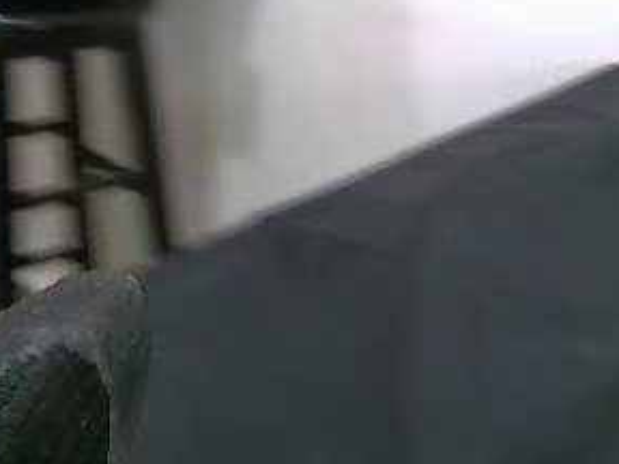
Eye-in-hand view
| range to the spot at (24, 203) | 96.8 cm. |
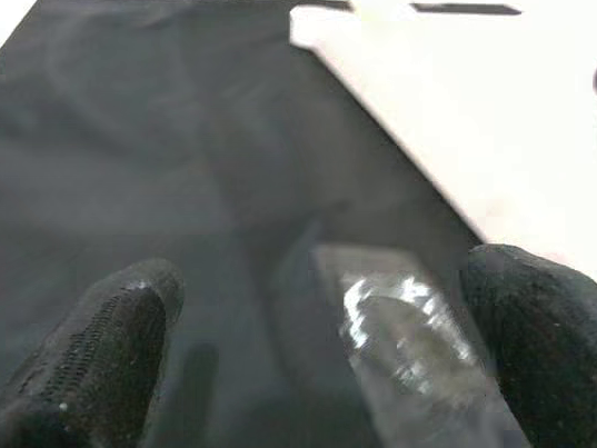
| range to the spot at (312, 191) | 28.7 cm. |
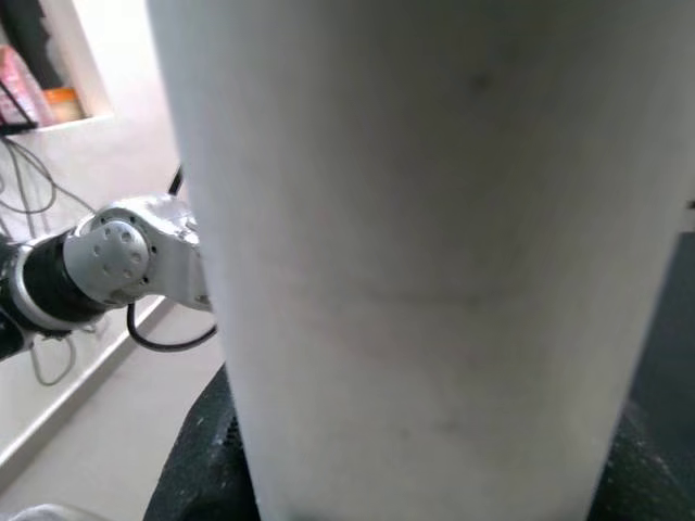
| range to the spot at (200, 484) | 6.2 cm. |
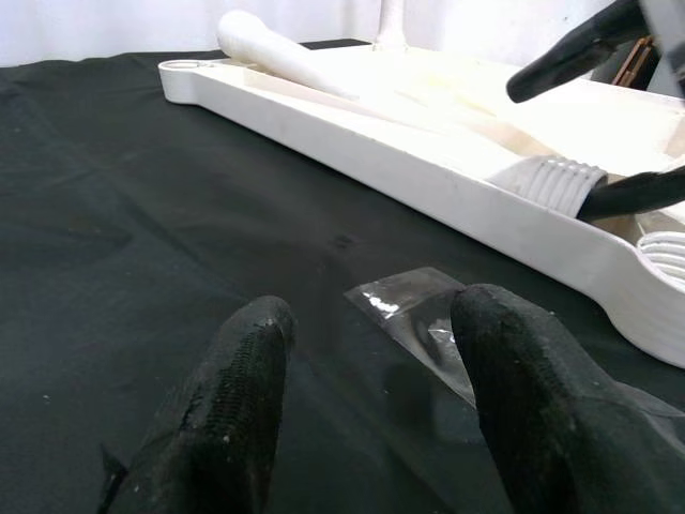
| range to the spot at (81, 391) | 14.8 cm. |
